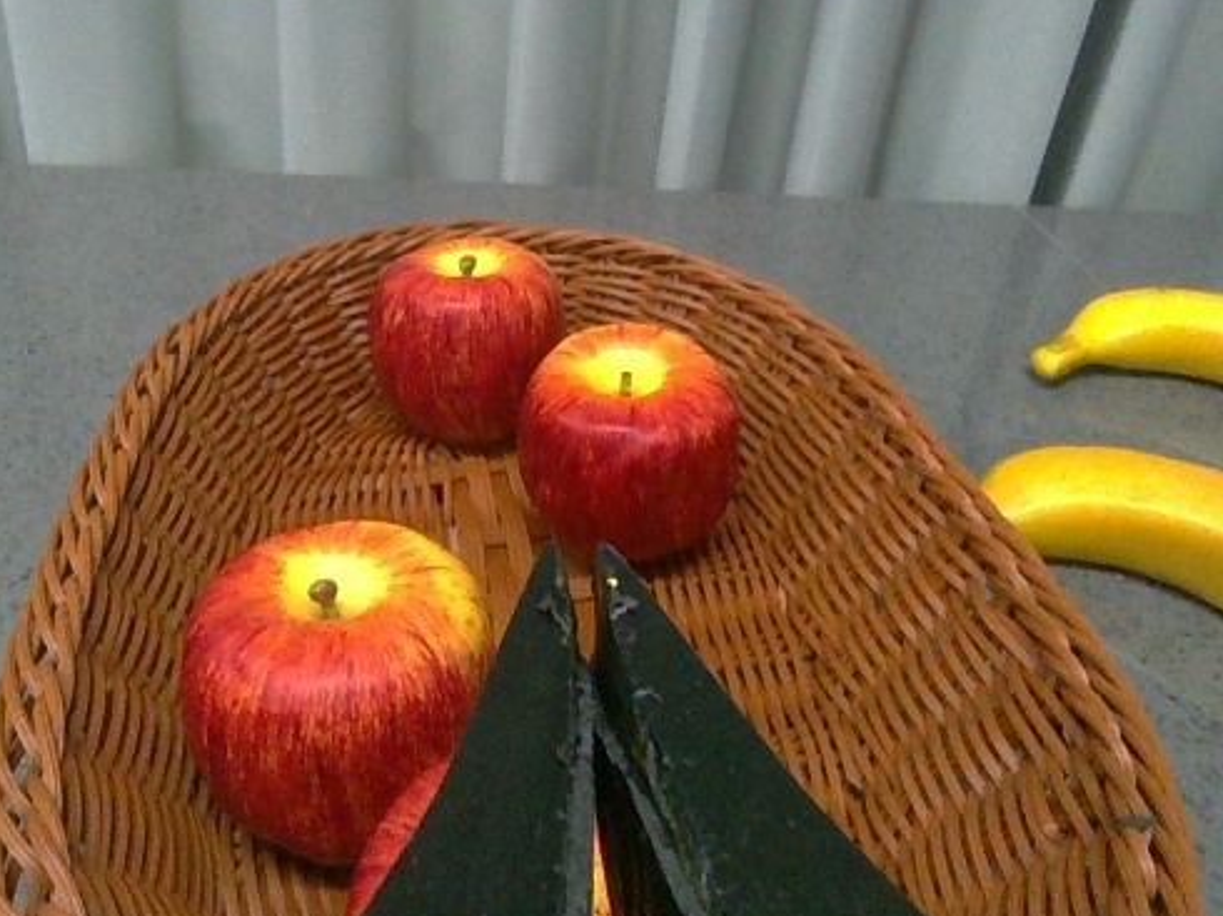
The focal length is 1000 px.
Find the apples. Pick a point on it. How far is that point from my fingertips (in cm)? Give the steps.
Where the fingertips would meet: at (552, 559), depth ≈ 10.2 cm
Apples: at (328, 672), depth ≈ 19.9 cm
Forward = object depth - fingertip depth = 19.9 - 10.2 = 9.7 cm
Right of the fingertips ≈ -3.6 cm
Down from the fingertips ≈ 4.3 cm
Total distance = √(forward² + right² + down²) = √(9.7² + (-3.6)² + 4.3²) = 11.2 cm
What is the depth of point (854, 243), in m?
0.585
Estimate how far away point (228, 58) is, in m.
0.646
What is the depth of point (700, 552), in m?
0.326
